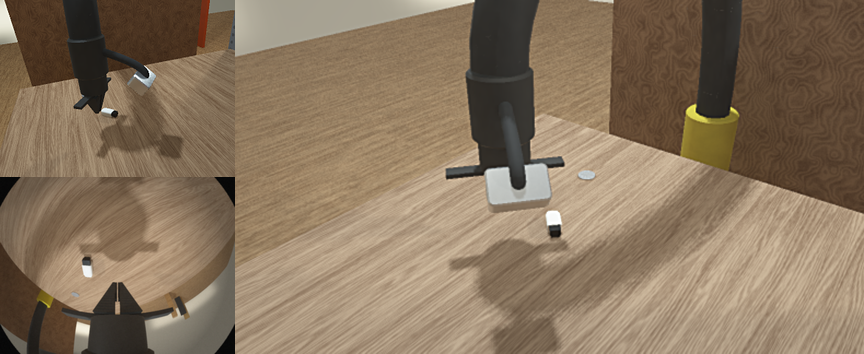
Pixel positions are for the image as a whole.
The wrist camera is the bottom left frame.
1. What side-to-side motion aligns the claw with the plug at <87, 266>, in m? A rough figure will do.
Left by 0.05 m.
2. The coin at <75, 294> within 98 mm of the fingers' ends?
No.
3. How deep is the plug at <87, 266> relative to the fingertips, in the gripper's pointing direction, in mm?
Roughly 32 mm.
